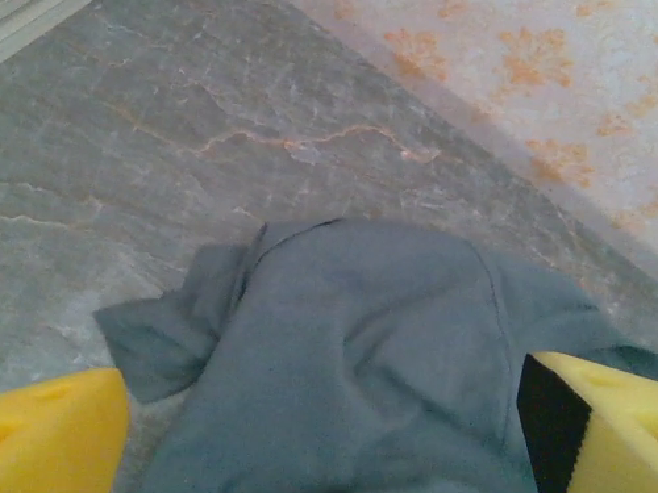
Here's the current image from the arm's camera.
**Question:** Measure how far the fabric near (352, 352) is from the gripper's fingertips. Tell me briefly.
**Answer:** Something like 257mm.

